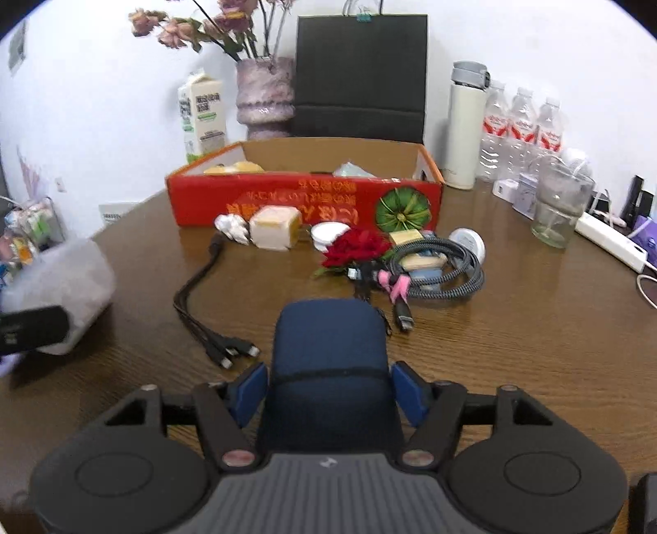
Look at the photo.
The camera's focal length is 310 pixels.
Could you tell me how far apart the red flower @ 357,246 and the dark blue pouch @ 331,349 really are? 13.4cm
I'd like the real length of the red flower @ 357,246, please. 5.9cm
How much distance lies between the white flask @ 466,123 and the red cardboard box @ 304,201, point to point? 33.1cm
